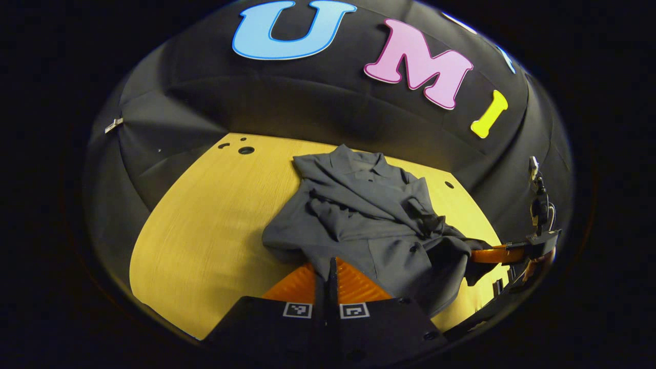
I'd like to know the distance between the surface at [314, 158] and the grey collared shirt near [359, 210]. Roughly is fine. 8 inches.
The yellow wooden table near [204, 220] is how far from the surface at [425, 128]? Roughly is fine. 28 inches.
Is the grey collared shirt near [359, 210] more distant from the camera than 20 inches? No.
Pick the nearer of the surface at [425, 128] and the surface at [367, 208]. The surface at [367, 208].
